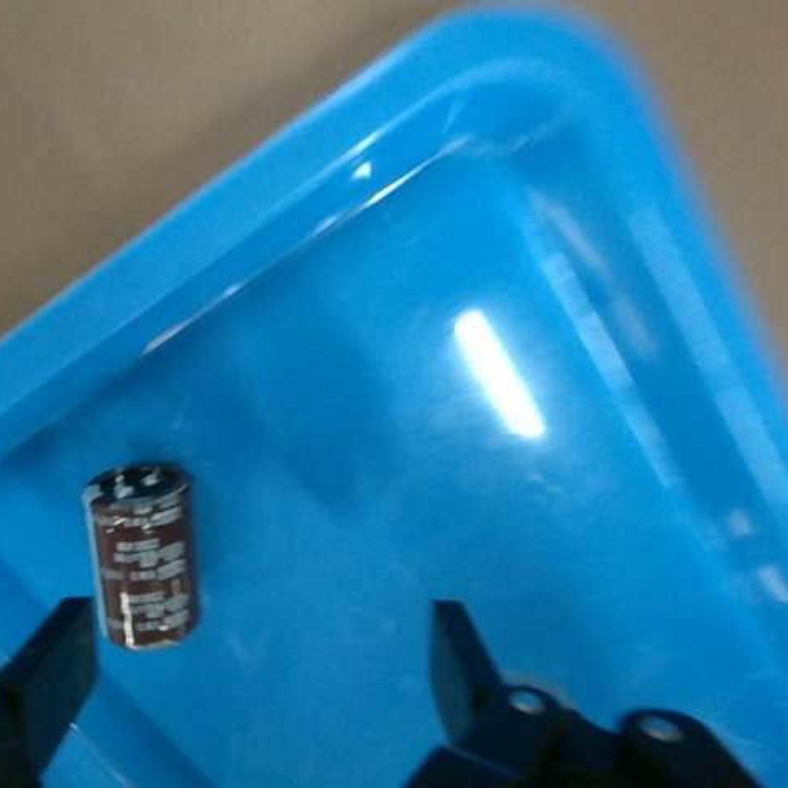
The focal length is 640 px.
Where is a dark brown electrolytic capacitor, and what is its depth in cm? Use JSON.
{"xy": [145, 554], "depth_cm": 16.8}
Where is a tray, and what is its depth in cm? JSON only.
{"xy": [266, 187], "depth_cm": 13.9}
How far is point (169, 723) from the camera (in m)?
0.224
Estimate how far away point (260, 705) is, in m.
0.221
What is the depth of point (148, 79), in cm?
16.5
